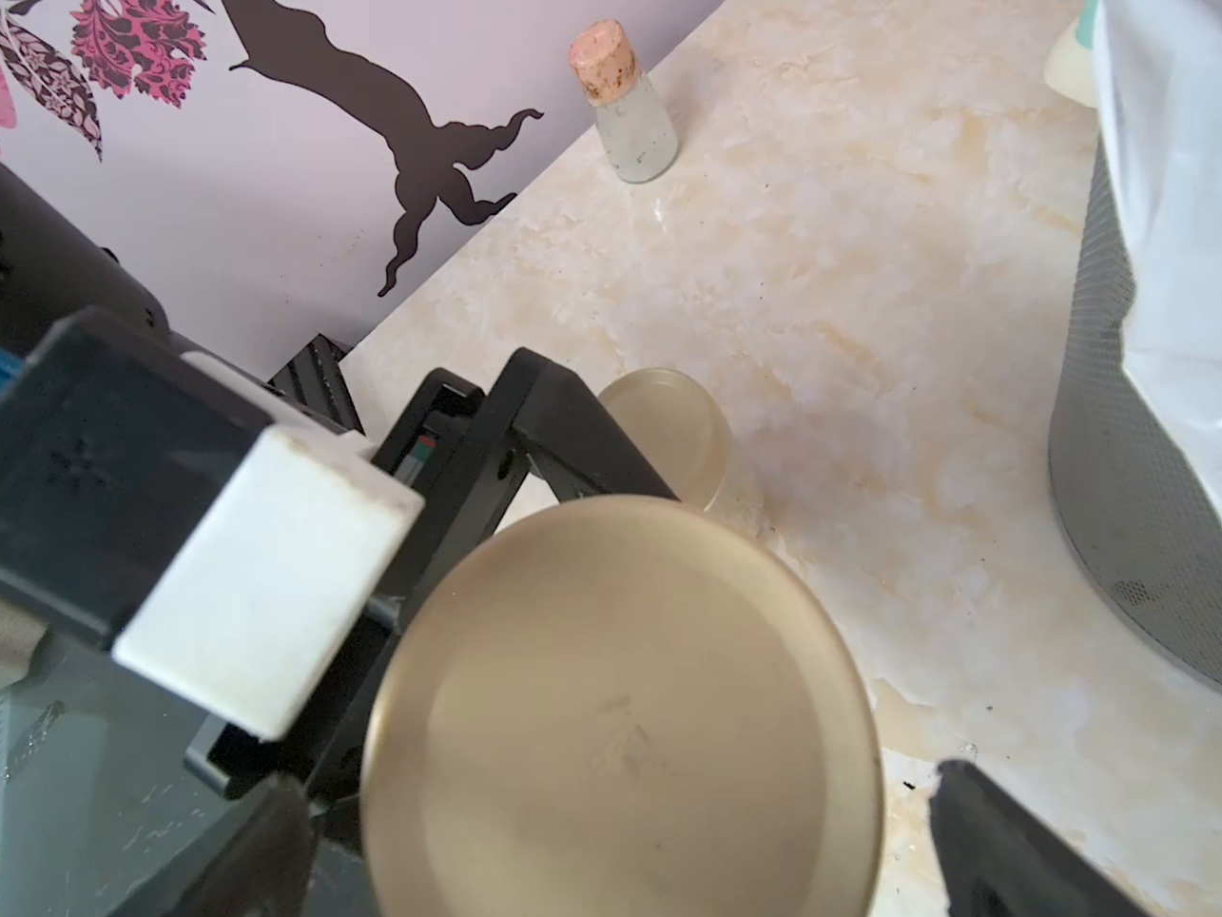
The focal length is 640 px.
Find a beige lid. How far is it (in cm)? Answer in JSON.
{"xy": [627, 790], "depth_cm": 10.0}
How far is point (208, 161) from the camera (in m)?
0.556
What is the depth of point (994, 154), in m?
0.446
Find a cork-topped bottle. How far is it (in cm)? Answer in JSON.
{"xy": [639, 137], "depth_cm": 55.1}
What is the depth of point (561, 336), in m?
0.549
